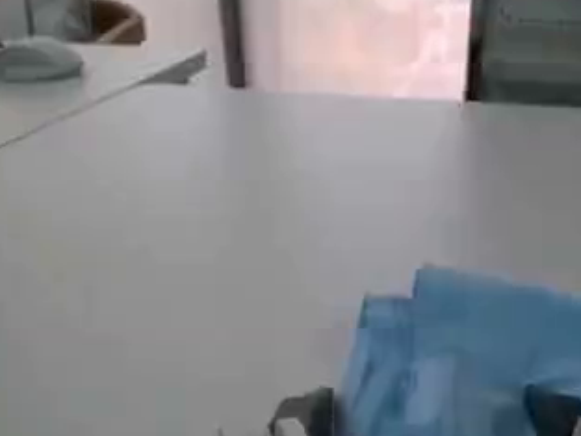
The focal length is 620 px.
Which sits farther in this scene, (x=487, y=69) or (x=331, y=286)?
(x=487, y=69)

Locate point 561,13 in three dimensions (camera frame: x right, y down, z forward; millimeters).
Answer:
(610, -463, 1330)

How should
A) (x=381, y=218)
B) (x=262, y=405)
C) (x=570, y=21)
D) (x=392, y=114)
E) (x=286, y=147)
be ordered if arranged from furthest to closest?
(x=570, y=21), (x=392, y=114), (x=286, y=147), (x=381, y=218), (x=262, y=405)

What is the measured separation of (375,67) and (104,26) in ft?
2.299

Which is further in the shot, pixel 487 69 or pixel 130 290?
pixel 487 69

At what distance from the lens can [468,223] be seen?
349 millimetres

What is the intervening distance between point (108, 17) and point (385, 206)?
144.9 cm

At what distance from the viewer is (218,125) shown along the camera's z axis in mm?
550

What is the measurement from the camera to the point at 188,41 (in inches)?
75.67

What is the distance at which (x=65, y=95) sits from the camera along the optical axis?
0.657 m

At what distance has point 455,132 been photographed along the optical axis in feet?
1.627

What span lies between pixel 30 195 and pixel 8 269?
0.101m

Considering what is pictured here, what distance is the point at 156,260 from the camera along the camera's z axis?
340mm

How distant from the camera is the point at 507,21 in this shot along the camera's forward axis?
132.5cm

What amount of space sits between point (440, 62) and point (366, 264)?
1.463 m

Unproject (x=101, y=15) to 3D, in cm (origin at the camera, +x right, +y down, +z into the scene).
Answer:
(-45.8, -49.9, 165.9)

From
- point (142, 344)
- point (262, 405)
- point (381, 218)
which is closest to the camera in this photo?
point (262, 405)

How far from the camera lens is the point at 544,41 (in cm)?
114.2

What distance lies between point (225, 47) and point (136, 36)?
405mm

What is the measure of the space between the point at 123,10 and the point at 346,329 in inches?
58.99

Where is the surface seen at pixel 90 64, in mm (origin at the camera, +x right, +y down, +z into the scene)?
(-232, -181, 791)

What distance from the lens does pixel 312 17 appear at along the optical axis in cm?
175.2

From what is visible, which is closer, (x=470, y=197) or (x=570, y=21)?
(x=470, y=197)
